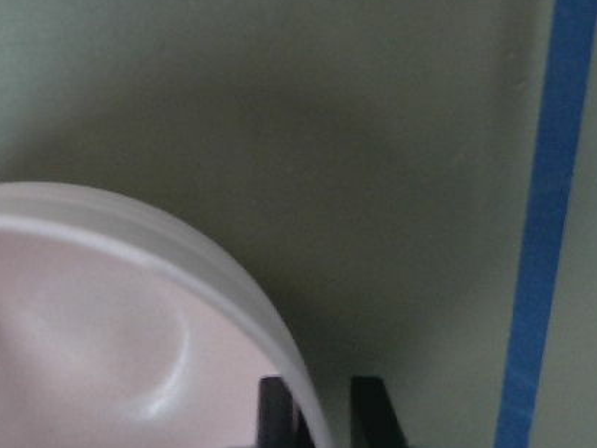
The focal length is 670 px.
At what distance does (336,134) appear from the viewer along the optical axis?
6.15 inches

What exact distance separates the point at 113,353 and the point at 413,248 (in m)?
0.08

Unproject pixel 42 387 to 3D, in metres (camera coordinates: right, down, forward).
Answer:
(-0.068, 0.044, 0.180)

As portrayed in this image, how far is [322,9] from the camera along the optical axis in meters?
0.14

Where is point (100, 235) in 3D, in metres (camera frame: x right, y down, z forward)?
(-0.035, 0.002, 0.118)

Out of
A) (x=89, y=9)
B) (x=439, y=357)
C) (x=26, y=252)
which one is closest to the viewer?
(x=89, y=9)

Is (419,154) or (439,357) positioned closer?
(419,154)

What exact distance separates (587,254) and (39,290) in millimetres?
138

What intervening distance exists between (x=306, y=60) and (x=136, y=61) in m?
0.04

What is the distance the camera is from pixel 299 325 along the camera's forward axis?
17.9cm

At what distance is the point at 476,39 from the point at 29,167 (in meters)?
0.11

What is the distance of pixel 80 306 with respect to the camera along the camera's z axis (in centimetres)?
17.2

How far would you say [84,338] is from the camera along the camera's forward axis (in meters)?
0.18

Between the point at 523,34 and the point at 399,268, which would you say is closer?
the point at 523,34

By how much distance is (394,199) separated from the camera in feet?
0.54

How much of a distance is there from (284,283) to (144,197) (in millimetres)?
42

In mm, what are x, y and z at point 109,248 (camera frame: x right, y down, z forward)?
(-33, 4, 118)

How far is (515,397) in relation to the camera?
191 mm

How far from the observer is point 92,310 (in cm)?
17.3

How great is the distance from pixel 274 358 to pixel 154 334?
58 mm

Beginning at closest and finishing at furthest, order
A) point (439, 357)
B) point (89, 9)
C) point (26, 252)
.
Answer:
point (89, 9)
point (26, 252)
point (439, 357)

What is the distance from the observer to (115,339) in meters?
0.18

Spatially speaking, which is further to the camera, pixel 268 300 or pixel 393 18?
pixel 268 300
